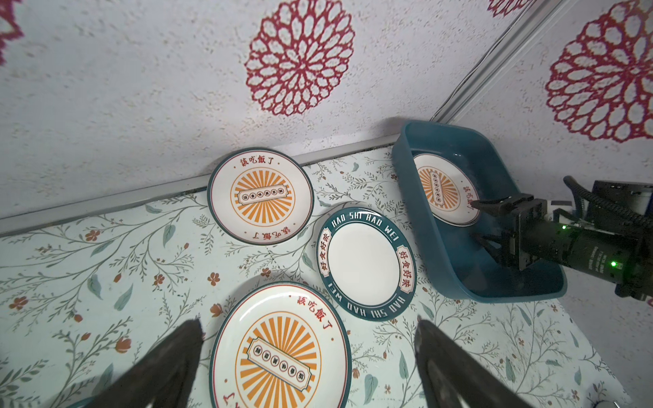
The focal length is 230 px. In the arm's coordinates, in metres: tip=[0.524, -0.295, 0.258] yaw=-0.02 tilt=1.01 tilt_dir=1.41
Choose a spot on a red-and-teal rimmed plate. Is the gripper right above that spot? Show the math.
Red-and-teal rimmed plate: pixel (282, 353)
Spot straight below the gripper: (262, 341)
Error right in the image ≈ 0.028 m
Error up in the image ≈ -0.012 m
Image right, in the arm's axes = (cos(yaw), sin(yaw)) = (cos(-0.02), sin(-0.02)) = (1.000, -0.020)
Image up, in the arm's axes = (-sin(yaw), cos(yaw)) = (0.020, 1.000)
Move = error right * image right + error up * image up = 0.028 * (1.000, -0.020) + (-0.012) * (0.020, 1.000) = (0.028, -0.013) m
Target = tip + move = (0.524, -0.295) + (0.028, -0.013) = (0.552, -0.308) m
Distance to move = sqrt(0.028^2 + (-0.013)^2) = 0.031 m
Lined up (within 0.02 m)? 0.031 >= 0.02, so no
